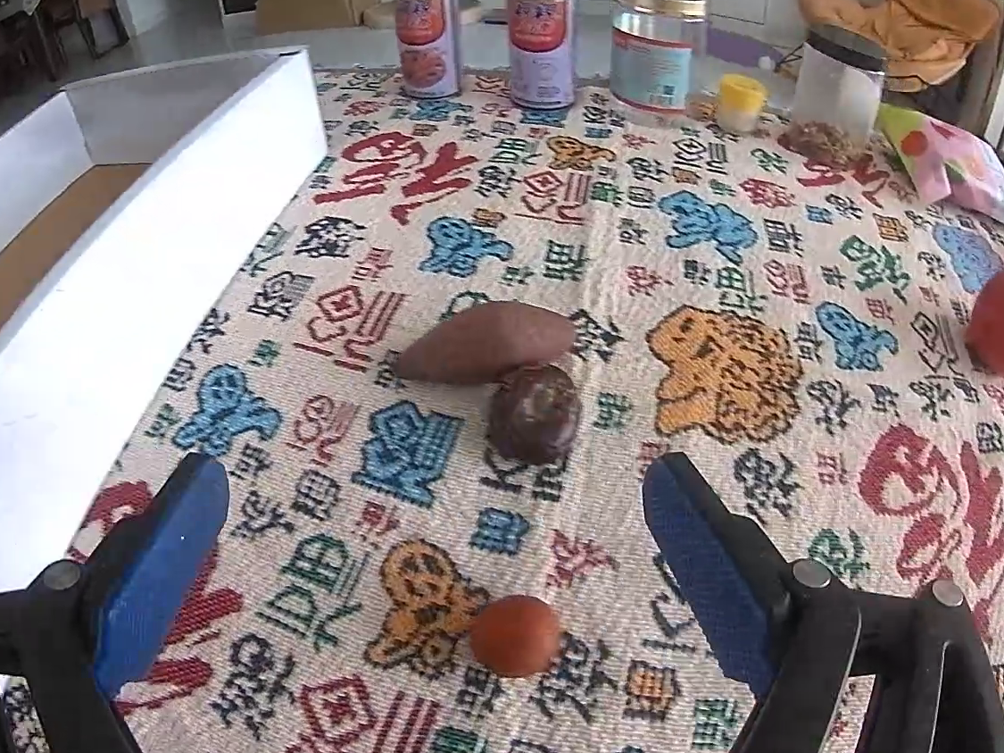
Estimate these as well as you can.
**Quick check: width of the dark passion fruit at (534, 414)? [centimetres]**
The true width of the dark passion fruit at (534, 414) is 4.0 centimetres.

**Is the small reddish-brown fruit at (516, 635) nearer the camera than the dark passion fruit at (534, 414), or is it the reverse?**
Of the small reddish-brown fruit at (516, 635) and the dark passion fruit at (534, 414), the shallower in depth is the small reddish-brown fruit.

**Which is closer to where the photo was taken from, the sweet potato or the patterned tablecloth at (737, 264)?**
Between the sweet potato and the patterned tablecloth, the one that comes first in depth is the sweet potato.

